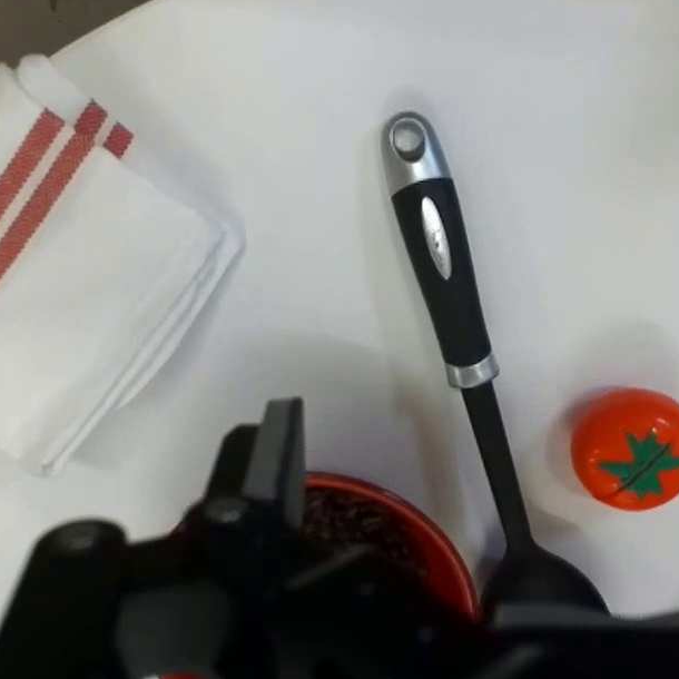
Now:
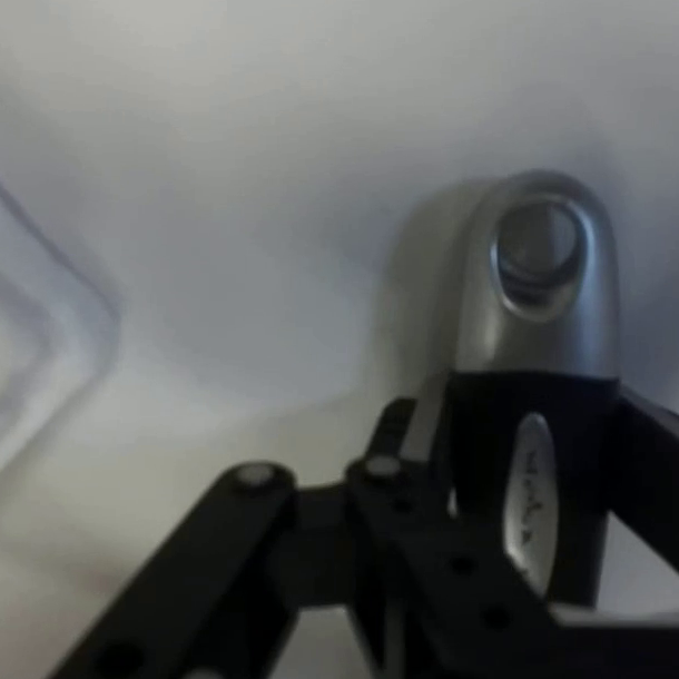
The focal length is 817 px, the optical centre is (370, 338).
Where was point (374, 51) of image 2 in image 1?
[333, 104]
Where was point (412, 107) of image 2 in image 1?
[352, 121]
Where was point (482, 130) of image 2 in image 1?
[380, 123]
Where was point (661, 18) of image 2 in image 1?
[433, 67]
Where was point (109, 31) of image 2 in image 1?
[236, 120]
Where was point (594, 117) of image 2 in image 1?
[420, 108]
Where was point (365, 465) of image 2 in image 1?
on the gripper
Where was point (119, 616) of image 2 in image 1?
on the gripper
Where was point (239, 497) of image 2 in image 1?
on the gripper
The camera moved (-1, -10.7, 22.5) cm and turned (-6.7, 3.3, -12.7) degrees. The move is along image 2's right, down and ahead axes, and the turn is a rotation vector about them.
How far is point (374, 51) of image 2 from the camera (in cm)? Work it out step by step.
In image 1: (333, 104)
Lens distortion: small
Corrected for the turn = (333, 104) rotated by (6.7, -3.3, 12.7) degrees = (349, -11)
Disparity in y = -11 - 51 = -62 px
Pixels from centre = -11 - 338 = -349 px
Depth = (focal length * move down - pixels from centre * move ahead) / disparity = (817 * (-10.7) - (-349) * 22.5) / (-62) = (-8741.9 - (-7852.5)) / (-62) = -889.4 / (-62) = 14.3 cm
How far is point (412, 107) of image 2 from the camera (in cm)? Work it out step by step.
In image 1: (352, 121)
Lens distortion: small
Corrected for the turn = (352, 121) rotated by (6.7, -3.3, 12.7) degrees = (365, 11)
Disparity in y = 11 - 107 = -96 px
Pixels from centre = 11 - 338 = -327 px
Depth = (focal length * move down - pixels from centre * move ahead) / disparity = (817 * (-10.7) - (-327) * 22.5) / (-96) = (-8741.9 - (-7357.5)) / (-96) = -1384.4 / (-96) = 14.4 cm
